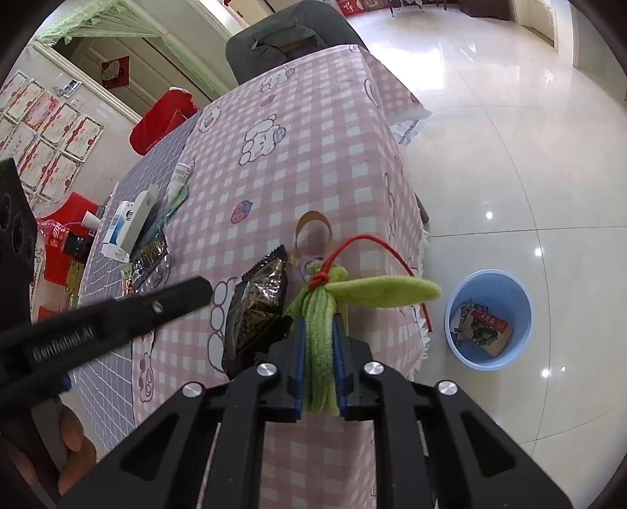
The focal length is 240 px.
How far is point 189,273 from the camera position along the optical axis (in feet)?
0.722

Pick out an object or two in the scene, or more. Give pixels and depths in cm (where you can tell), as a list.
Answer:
- red string (319, 280)
- table (314, 137): 20.5 cm
- grey chair (286, 39)
- blue bin (490, 321): 54.3 cm

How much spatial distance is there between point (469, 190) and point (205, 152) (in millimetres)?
932

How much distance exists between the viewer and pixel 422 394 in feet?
0.222

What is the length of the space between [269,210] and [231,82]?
7.644 ft

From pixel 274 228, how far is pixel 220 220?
0.076 meters

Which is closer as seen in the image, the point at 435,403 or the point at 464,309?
the point at 435,403

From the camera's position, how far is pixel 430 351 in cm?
68.9

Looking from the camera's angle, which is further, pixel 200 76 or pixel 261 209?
pixel 200 76

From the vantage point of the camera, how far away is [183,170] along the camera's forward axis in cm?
28.9

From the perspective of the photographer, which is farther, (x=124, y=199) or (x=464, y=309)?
(x=464, y=309)

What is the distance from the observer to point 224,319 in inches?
6.99

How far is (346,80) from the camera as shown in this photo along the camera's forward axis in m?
0.223

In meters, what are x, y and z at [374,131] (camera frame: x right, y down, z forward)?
(0.050, -0.110, 0.177)

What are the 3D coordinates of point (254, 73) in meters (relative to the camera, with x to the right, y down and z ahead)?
(-0.253, -0.784, 0.747)

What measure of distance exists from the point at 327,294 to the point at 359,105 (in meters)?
0.186

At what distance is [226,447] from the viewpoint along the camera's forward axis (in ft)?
0.143

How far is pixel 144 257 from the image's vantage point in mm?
228
